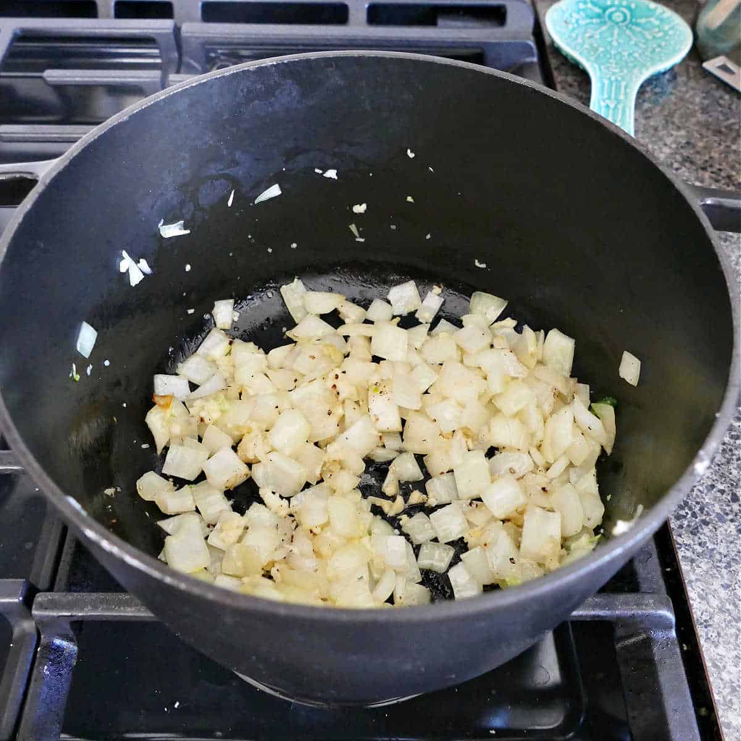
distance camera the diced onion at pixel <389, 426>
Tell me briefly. Depth: 438 millimeters.
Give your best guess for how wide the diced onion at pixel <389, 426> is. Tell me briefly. Looks like 190 millimeters.
